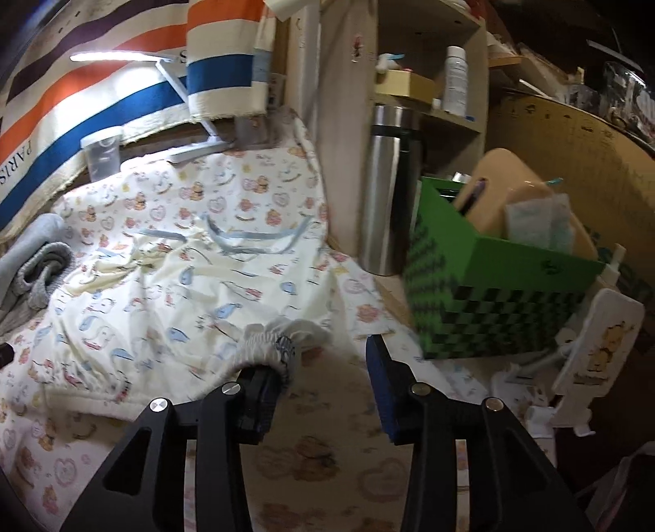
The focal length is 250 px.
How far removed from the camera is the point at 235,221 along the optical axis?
17.36 inches

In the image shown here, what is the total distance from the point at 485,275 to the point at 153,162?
1.861 ft

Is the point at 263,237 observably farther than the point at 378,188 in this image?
Yes

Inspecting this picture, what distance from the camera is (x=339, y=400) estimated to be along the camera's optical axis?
6.97 inches

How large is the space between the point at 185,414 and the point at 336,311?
0.701ft

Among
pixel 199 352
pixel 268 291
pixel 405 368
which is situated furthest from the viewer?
pixel 268 291

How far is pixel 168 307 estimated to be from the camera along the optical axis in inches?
9.03

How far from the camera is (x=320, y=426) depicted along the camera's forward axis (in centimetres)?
15.6

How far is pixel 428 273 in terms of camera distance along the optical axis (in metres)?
0.218

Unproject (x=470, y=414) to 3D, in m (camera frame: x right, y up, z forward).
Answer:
(0.047, -0.045, 0.063)

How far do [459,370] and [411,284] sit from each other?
0.112m

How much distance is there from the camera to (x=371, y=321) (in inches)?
9.51

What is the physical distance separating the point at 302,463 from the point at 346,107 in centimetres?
41.6

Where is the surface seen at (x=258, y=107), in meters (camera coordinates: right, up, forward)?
(-0.115, 0.283, 0.342)

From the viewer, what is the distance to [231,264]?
12.45 inches

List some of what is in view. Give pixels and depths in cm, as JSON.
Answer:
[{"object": "steel flask", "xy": [387, 184], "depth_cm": 29.4}, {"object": "green checkered box", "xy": [491, 286], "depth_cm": 15.5}, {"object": "pants", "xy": [163, 286], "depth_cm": 26.2}]

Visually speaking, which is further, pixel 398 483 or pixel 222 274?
pixel 222 274

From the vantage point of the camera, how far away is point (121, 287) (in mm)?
237
